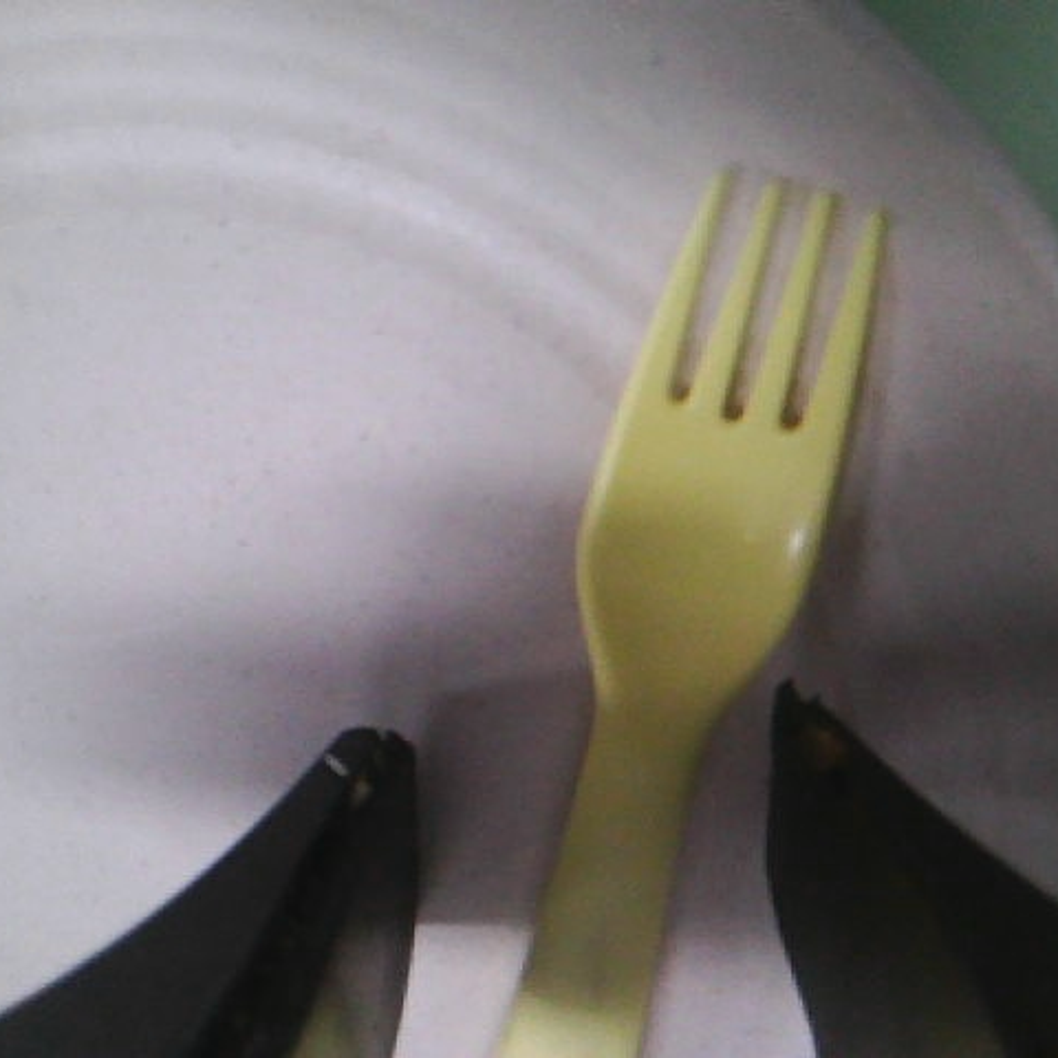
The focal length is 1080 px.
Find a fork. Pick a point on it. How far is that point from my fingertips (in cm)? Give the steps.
Where the fingertips would meet: pixel (591, 801), depth ≈ 11.7 cm
Fork: pixel (715, 479), depth ≈ 11.5 cm
Forward = object depth − fingertip depth = 11.5 − 11.7 = -0.2 cm
Right of the fingertips ≈ 1.3 cm
Down from the fingertips ≈ -3.4 cm
Straight-line distance = √(forward² + right² + down²) = √((-0.2)² + 1.3² + (-3.4)²) = 3.6 cm
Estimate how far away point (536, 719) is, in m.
0.129
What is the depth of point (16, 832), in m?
0.135
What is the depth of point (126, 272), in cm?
12.3
